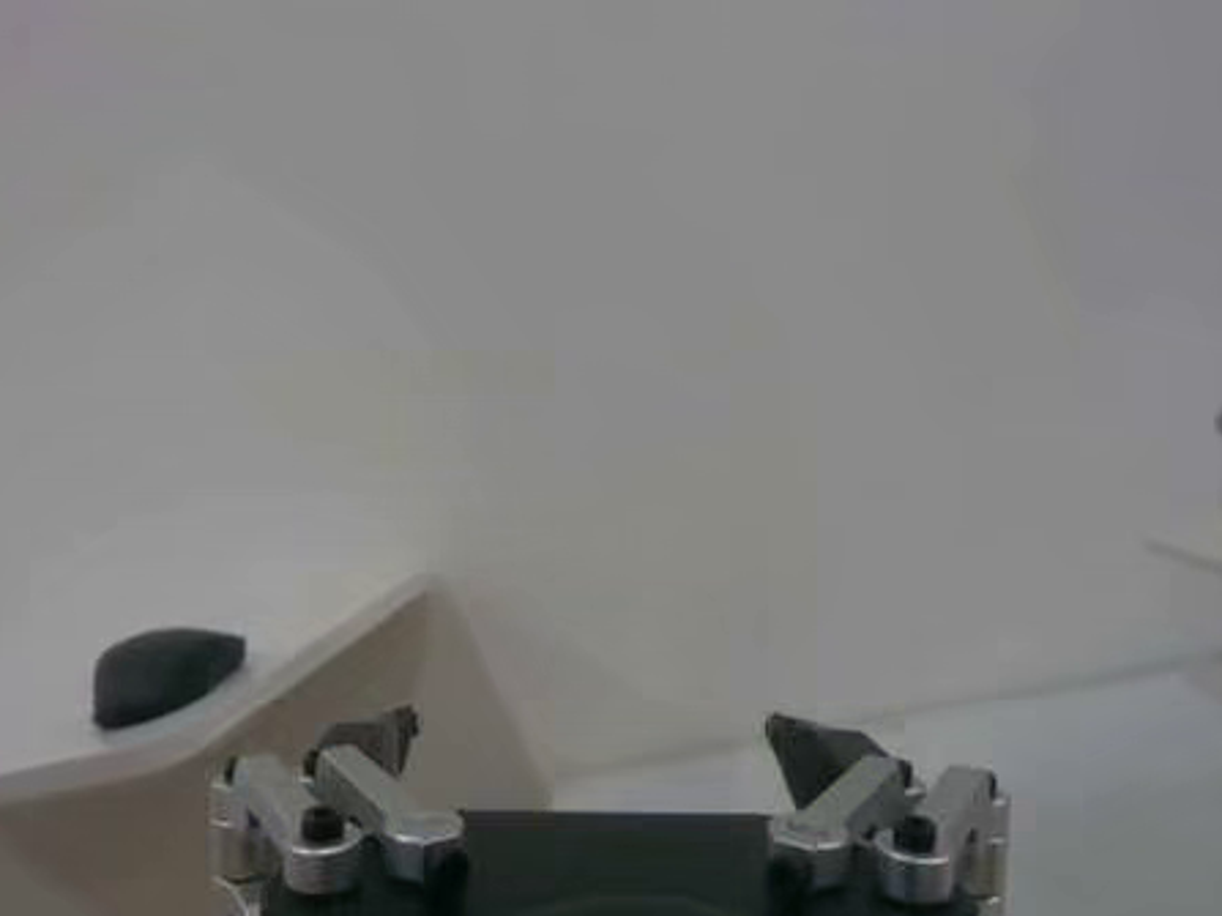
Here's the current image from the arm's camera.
What distance separates the black mouse at pixel (162, 668) from the camera? Answer in a sentence.
It's about 0.476m away.
Give me the longest visible dimension of the black mouse at pixel (162, 668). Tell me briefly.
Maybe 0.087m.
